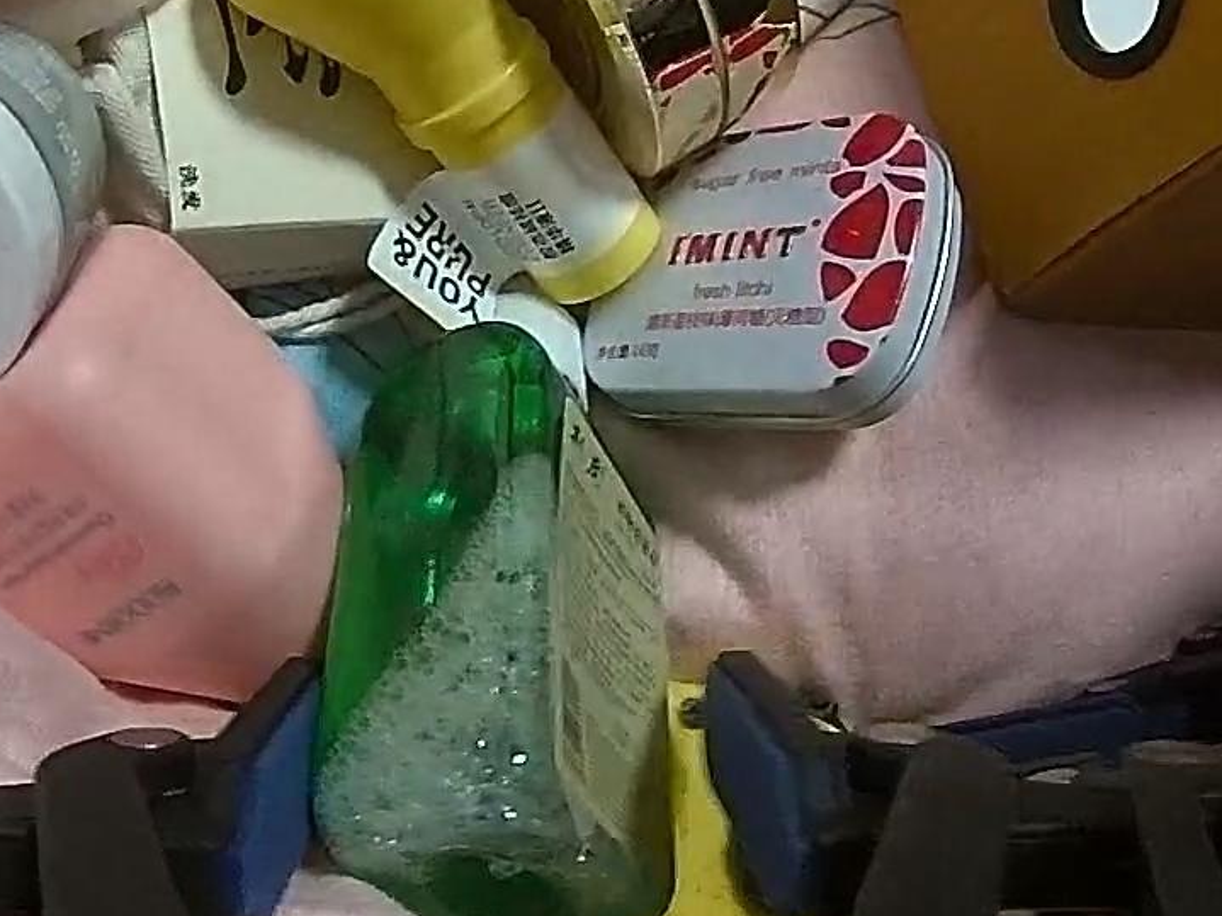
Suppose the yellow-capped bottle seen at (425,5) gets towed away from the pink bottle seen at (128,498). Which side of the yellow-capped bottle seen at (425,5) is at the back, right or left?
Left.
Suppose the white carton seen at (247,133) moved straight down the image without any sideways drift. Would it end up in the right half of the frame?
No.
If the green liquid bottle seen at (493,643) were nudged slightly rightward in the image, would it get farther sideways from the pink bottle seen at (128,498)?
Yes.
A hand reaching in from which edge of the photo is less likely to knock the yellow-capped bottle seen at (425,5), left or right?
Right.
